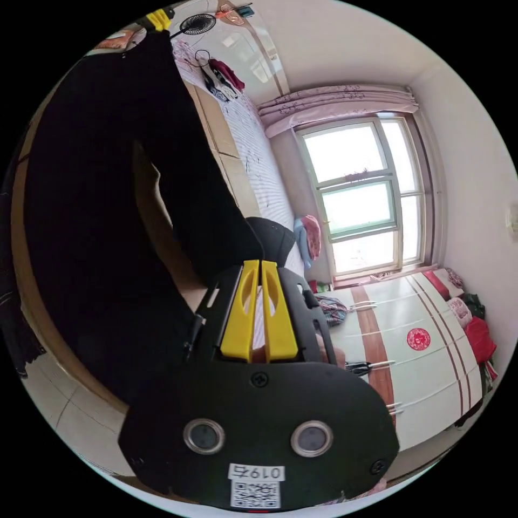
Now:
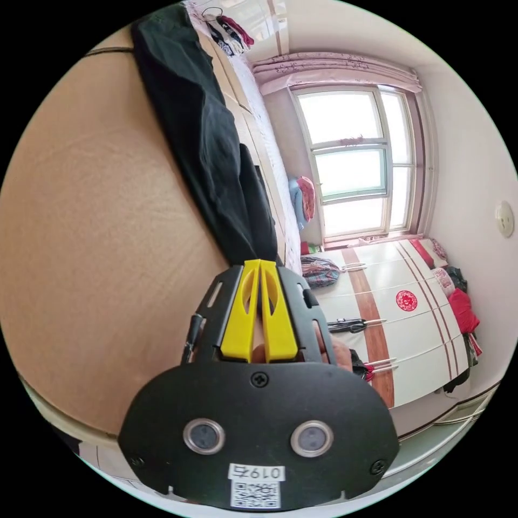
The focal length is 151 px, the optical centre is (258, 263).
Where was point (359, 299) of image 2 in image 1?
[366, 340]
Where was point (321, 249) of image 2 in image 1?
[330, 288]
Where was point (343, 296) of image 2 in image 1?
[349, 337]
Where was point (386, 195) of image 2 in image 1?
[396, 228]
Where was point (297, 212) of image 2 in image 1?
[301, 250]
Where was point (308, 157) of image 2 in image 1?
[314, 195]
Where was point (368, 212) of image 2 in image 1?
[379, 247]
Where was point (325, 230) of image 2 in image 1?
[335, 268]
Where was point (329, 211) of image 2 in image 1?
[339, 249]
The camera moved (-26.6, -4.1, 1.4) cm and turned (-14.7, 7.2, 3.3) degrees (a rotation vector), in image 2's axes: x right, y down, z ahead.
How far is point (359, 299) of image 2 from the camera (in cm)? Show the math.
Same point in image 1: (366, 340)
Lens distortion: too large to triangulate
Depth ≈ 224.5 cm
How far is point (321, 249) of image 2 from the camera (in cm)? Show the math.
Same point in image 1: (330, 288)
Lens distortion: too large to triangulate
Depth ≈ 350.6 cm
